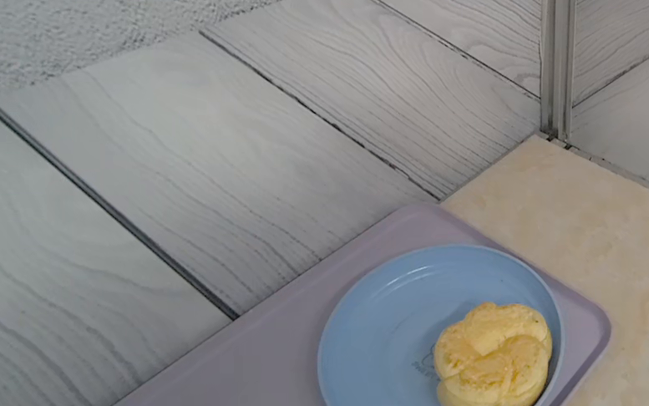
- What's nearer the camera in this picture, pixel [194, 7] or pixel [173, 312]?
- Pixel [173, 312].
- What's nearer the camera in this picture, pixel [113, 34] or pixel [174, 399]?
- Pixel [174, 399].
- What's nearer the camera in this picture, pixel [469, 366] or pixel [615, 212]?
- Pixel [469, 366].
- How much distance separates the camera from pixel [148, 395]? In millimetres, please.
- About 511 millimetres.
- What's the spatial distance between pixel [469, 366] and pixel [113, 34]? In millimetres, please.
- About 489 millimetres.
- Between pixel [148, 395] and pixel [173, 312], how far is it? In millimetres, please.
- About 60 millimetres.
